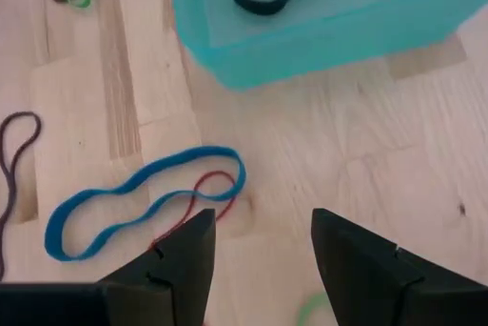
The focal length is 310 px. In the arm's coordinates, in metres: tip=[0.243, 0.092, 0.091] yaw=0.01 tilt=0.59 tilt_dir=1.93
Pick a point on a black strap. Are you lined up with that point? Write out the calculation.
Black strap: at (262, 8)
Going straight down, the gripper lands at: (282, 224)
Error right in the picture ≈ -0.011 m
Error up in the picture ≈ 0.157 m
Picture right, in the arm's axes = (cos(yaw), sin(yaw)) = (cos(0.01), sin(0.01)) = (1.000, 0.010)
Picture up, in the arm's axes = (-sin(yaw), cos(yaw)) = (-0.010, 1.000)
Move = error right × picture right + error up × picture up = -0.011 × (1.000, 0.010) + 0.157 × (-0.010, 1.000) = (-0.013, 0.157) m
Goal = tip + move = (0.243, 0.092) + (-0.013, 0.157) = (0.230, 0.249) m
Distance to move = √((-0.013)² + 0.157²) = 0.158 m
Lined up (within 0.02 m)? 0.158 ≥ 0.02, so no
